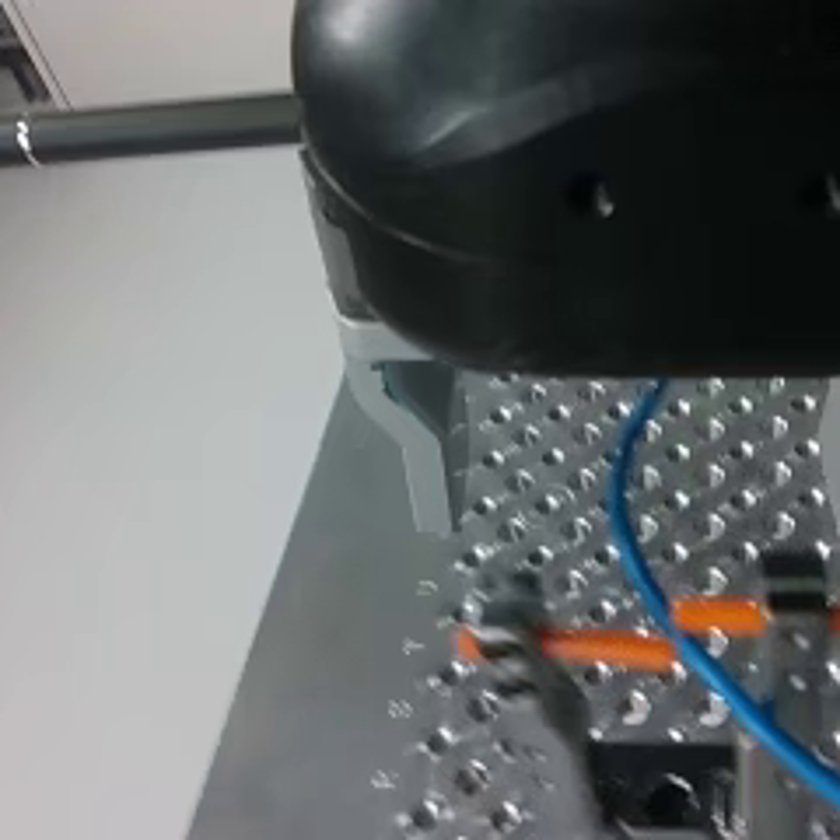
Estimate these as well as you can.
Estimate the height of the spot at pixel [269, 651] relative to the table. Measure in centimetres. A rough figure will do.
It's 0 centimeters up.
